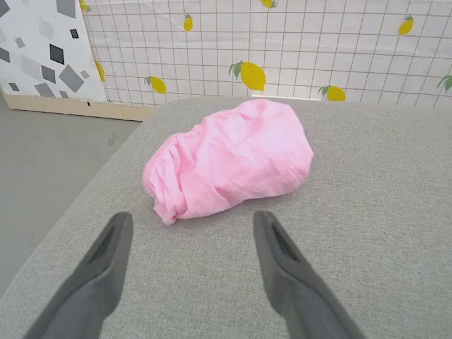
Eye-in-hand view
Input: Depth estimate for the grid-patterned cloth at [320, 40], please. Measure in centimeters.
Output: 85.1 centimeters
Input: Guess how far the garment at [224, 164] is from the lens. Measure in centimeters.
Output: 28.2 centimeters
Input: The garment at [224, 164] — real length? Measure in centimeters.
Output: 16.1 centimeters
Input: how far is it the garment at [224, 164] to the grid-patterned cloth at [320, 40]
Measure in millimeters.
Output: 782 millimeters
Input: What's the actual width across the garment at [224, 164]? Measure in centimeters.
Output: 9.5 centimeters
